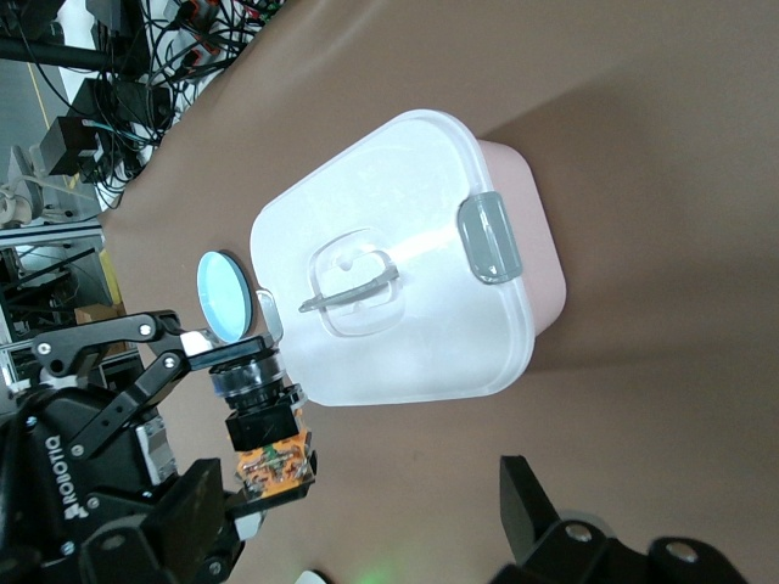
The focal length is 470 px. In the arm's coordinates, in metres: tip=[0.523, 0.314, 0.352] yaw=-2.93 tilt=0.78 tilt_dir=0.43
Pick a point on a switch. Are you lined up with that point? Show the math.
Switch: at (270, 445)
Spot straight below the gripper: (655, 281)
Gap right in the picture ~ -0.075 m
Gap up in the picture ~ -0.030 m
Picture right, in the arm's axes = (cos(yaw), sin(yaw)) = (cos(-2.93), sin(-2.93)) = (-0.978, -0.210)
Picture up, in the arm's axes = (-sin(yaw), cos(yaw)) = (0.210, -0.978)
Move = gap right * picture right + gap up * picture up = -0.075 * (-0.978, -0.210) + (-0.030) * (0.210, -0.978) = (0.067, 0.045) m
Target = tip + move = (0.523, 0.314) + (0.067, 0.045) = (0.590, 0.359) m
Distance to move = sqrt(0.067**2 + 0.045**2) = 0.081 m
Lined up (within 0.02 m)? 0.081 >= 0.02, so no
